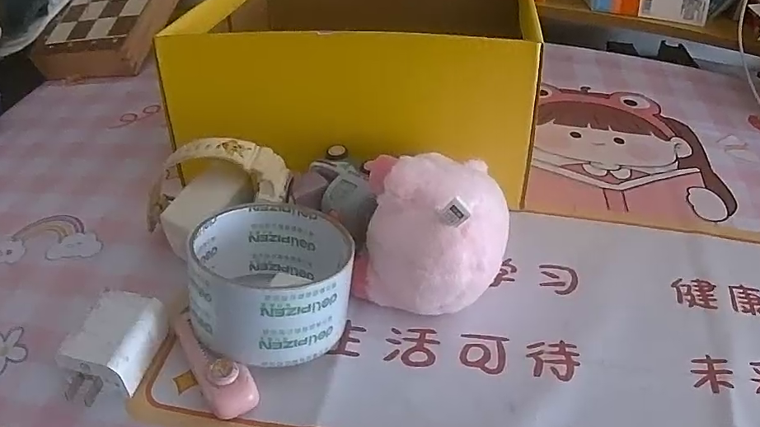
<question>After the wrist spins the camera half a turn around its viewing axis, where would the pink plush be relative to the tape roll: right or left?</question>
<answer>left</answer>
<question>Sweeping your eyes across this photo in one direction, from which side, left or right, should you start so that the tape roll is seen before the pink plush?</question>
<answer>left</answer>
